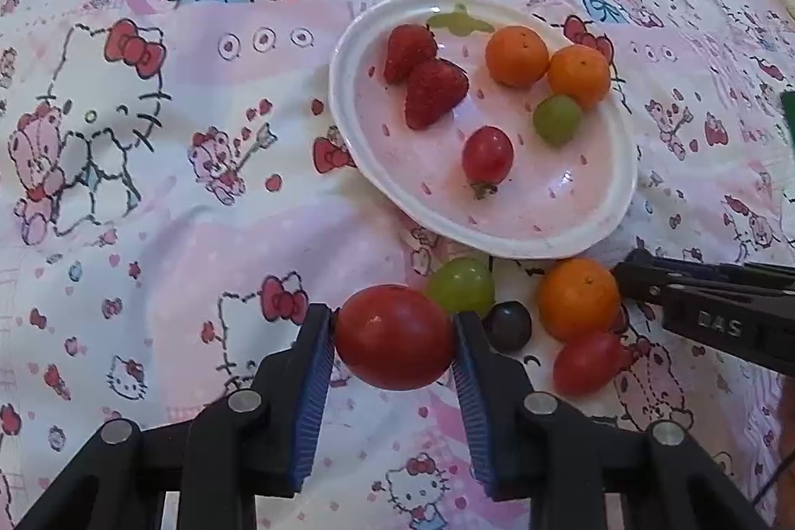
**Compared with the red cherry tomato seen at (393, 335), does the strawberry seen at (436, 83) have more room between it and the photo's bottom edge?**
yes

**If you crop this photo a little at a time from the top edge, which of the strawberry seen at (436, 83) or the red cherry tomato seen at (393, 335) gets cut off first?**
the strawberry

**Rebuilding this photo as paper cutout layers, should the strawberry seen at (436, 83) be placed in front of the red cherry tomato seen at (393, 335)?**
no

